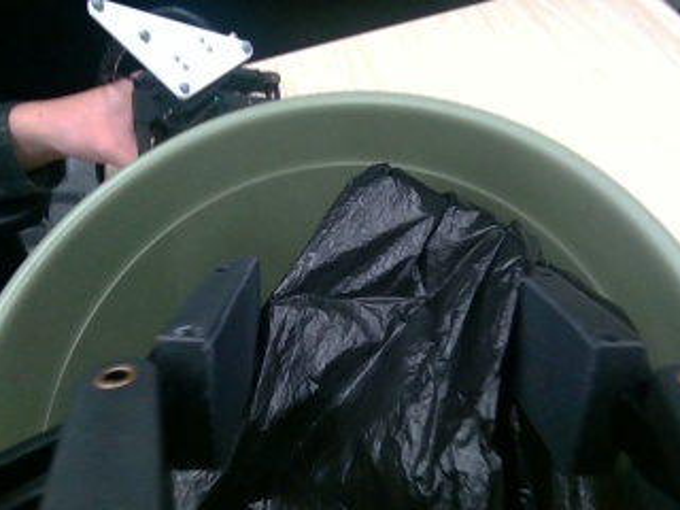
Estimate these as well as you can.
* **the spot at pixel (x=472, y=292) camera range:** 0.100 m
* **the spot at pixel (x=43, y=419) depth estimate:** 0.158 m
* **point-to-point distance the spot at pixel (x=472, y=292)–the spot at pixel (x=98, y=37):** 1.203 m
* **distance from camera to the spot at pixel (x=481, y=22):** 0.498 m
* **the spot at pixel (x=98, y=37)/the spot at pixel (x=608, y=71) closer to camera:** the spot at pixel (x=608, y=71)
